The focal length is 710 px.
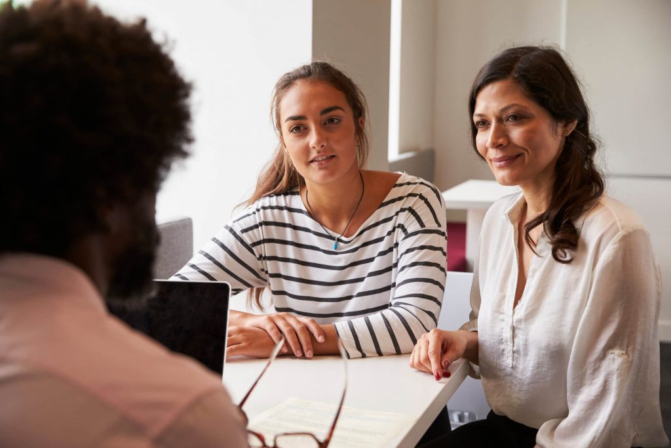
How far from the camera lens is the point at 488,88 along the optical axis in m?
1.46

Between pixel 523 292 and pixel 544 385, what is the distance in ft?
0.59

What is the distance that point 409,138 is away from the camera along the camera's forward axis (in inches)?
187

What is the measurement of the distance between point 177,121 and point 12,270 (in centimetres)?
16

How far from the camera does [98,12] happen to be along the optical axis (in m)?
0.51

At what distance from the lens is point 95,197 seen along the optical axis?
47cm

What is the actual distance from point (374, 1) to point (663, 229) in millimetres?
2135

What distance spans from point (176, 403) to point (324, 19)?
7.71ft

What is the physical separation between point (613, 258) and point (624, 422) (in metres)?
0.29

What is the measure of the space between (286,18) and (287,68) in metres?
0.18

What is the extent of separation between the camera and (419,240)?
1.53 meters

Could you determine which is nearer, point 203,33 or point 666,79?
point 203,33

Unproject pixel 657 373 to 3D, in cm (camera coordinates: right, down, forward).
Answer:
(59, 28, 130)

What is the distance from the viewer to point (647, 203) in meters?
4.07

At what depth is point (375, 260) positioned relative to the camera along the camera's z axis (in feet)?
5.16

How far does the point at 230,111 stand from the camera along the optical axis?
267 centimetres

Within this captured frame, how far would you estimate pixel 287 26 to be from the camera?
2.55 meters

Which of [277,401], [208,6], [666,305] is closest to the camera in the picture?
[277,401]

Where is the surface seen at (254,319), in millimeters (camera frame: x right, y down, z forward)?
(-163, 193, 1424)

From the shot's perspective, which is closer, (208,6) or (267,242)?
(267,242)

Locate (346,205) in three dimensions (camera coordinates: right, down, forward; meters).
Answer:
(0.03, -0.04, 1.66)

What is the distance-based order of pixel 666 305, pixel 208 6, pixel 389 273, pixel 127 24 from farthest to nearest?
pixel 666 305 → pixel 208 6 → pixel 389 273 → pixel 127 24

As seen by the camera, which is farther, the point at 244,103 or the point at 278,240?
the point at 244,103
